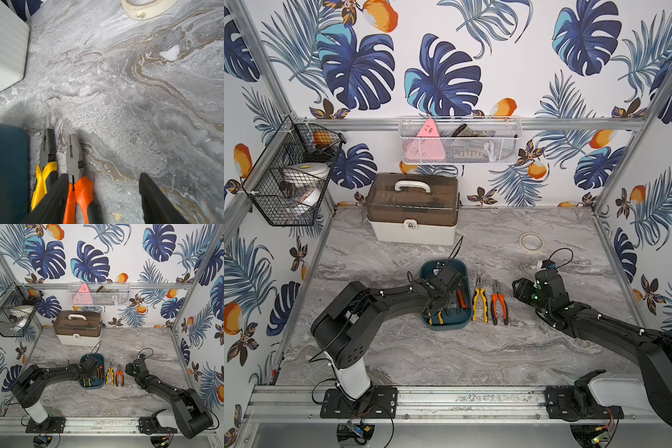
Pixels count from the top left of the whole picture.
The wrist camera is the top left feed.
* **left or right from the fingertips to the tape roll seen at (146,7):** Right
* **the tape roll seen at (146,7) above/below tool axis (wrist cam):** Up 5.0 in
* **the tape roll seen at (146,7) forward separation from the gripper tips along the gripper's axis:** 5.8 in
